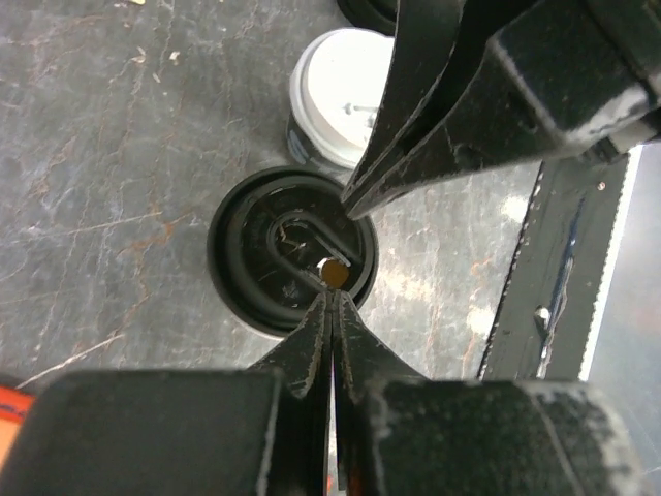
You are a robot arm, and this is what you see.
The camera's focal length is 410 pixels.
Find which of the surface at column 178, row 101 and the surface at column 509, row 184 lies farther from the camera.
surface at column 509, row 184
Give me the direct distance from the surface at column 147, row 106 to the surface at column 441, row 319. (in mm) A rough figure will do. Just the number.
298
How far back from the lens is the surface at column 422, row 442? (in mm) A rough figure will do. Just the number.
30
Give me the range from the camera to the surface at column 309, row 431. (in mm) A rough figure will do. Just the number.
48
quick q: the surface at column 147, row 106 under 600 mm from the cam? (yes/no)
yes
